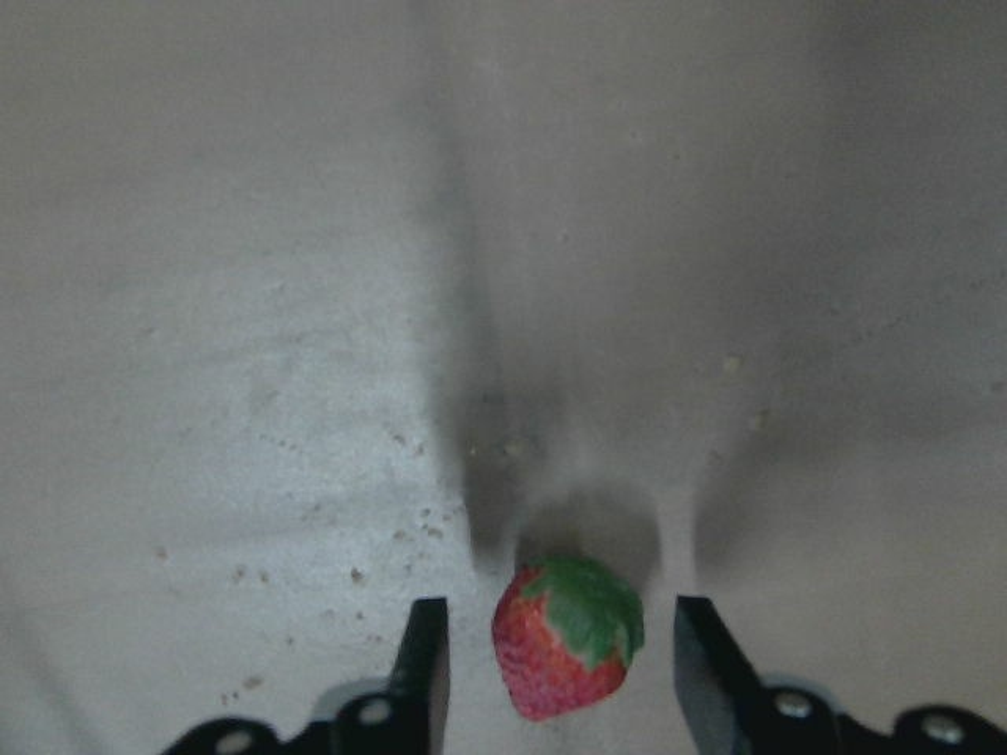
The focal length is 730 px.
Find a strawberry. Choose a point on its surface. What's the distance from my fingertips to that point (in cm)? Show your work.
Where the fingertips would meet: at (561, 642), depth ≈ 16.0 cm
Strawberry: at (568, 620), depth ≈ 15.0 cm
Forward = object depth - fingertip depth = 15.0 - 16.0 = -1.0 cm
Right of the fingertips ≈ 0.1 cm
Down from the fingertips ≈ -0.8 cm
Straight-line distance = √(forward² + right² + down²) = √((-1.0)² + 0.1² + (-0.8)²) = 1.3 cm
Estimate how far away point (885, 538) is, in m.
0.16
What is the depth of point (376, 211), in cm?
15.0
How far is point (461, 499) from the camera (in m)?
0.17
